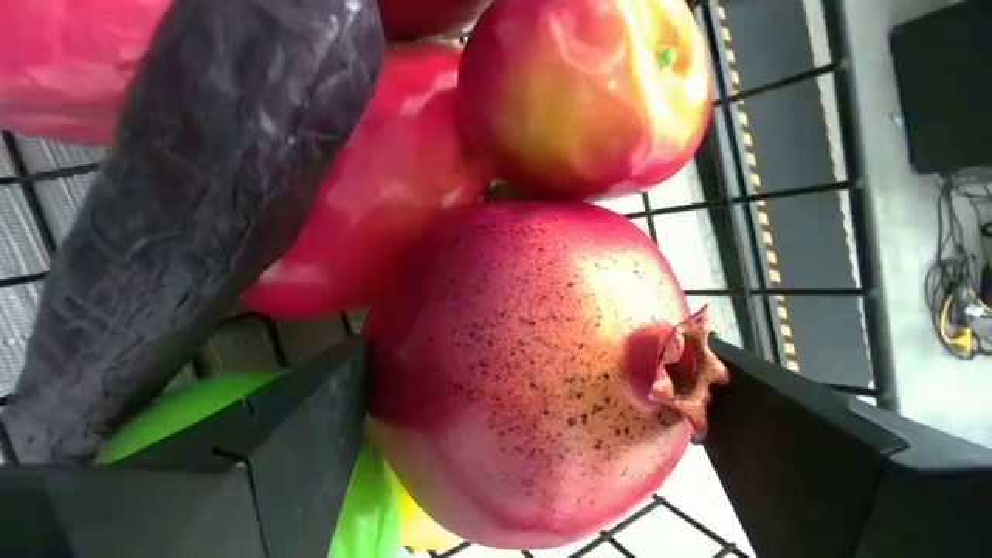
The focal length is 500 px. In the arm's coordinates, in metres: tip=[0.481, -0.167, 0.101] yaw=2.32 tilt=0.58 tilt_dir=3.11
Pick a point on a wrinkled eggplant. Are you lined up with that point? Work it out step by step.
Wrinkled eggplant: at (202, 202)
Spot straight below the gripper: (541, 364)
Offset right in the image ~ -0.066 m
Offset up in the image ~ 0.033 m
Image right, in the arm's axes = (cos(yaw), sin(yaw)) = (cos(2.32), sin(2.32)) = (-0.681, 0.732)
Image up, in the arm's axes = (-sin(yaw), cos(yaw)) = (-0.732, -0.681)
Move = offset right * image right + offset up * image up = -0.066 * (-0.681, 0.732) + 0.033 * (-0.732, -0.681) = (0.021, -0.071) m
Goal = tip + move = (0.481, -0.167) + (0.021, -0.071) = (0.502, -0.238) m
Distance to move = sqrt(0.021**2 + (-0.071)**2) = 0.074 m
Lined up (within 0.02 m)? 0.074 >= 0.02, so no
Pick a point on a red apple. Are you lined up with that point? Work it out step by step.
Red apple: at (586, 90)
Spot straight below the gripper: (541, 364)
Offset right in the image ~ 0.009 m
Offset up in the image ~ 0.061 m
Image right, in the arm's axes = (cos(yaw), sin(yaw)) = (cos(2.32), sin(2.32)) = (-0.681, 0.732)
Image up, in the arm's axes = (-sin(yaw), cos(yaw)) = (-0.732, -0.681)
Move = offset right * image right + offset up * image up = 0.009 * (-0.681, 0.732) + 0.061 * (-0.732, -0.681) = (-0.051, -0.035) m
Goal = tip + move = (0.481, -0.167) + (-0.051, -0.035) = (0.430, -0.202) m
Distance to move = sqrt((-0.051)**2 + (-0.035)**2) = 0.062 m
Lined up (within 0.02 m)? 0.062 >= 0.02, so no
